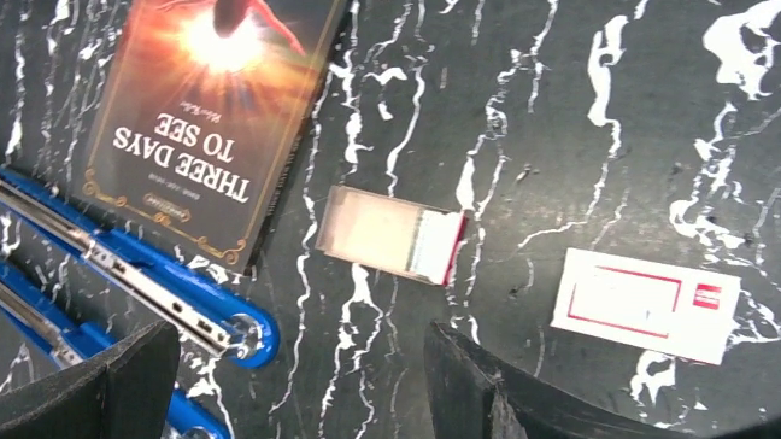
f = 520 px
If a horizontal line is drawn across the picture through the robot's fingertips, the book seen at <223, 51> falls above it.
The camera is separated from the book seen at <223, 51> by 32.8 centimeters.
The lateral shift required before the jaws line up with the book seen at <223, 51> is 5.3 centimeters to the left.
